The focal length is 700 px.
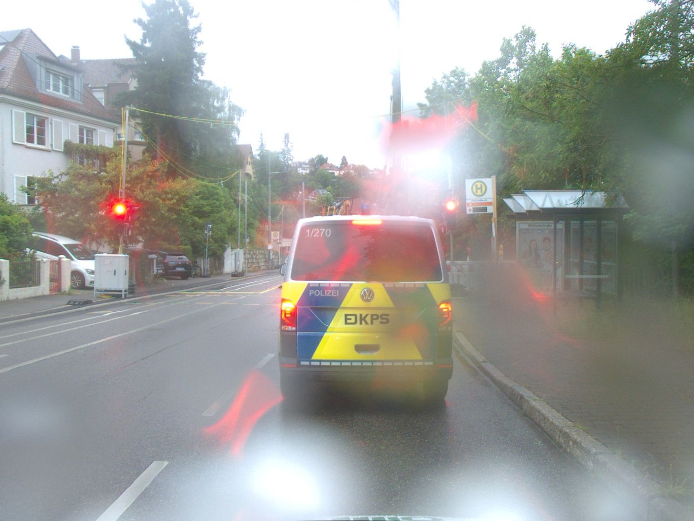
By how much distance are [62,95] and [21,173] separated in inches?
222

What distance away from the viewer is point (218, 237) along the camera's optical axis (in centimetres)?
4359

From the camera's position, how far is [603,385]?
778cm

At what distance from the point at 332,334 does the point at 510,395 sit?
2416 mm

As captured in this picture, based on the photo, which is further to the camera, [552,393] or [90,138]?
[90,138]

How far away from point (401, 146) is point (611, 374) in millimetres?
50636

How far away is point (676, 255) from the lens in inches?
773

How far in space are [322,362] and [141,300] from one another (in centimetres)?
1743

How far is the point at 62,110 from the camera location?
37.0 metres

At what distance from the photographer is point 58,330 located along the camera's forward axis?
552 inches

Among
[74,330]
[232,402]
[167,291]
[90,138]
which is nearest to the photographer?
[232,402]

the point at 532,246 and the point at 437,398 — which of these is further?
the point at 532,246

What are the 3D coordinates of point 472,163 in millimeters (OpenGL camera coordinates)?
(5721, 4211, -31920)

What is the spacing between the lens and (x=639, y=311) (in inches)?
491

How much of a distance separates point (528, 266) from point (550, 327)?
567 cm

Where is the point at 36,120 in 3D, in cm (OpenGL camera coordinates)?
(-1583, 678, -3575)

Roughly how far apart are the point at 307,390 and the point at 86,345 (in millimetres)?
6012

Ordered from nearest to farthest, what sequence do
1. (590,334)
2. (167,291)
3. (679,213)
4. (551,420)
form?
(551,420) < (590,334) < (679,213) < (167,291)

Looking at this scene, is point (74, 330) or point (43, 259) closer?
point (74, 330)

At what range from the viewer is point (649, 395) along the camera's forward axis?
710 centimetres

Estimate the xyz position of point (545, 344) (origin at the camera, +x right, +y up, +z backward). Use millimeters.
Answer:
(3204, -1295, -11294)

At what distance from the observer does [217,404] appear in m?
7.30

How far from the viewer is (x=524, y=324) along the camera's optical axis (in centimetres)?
1427
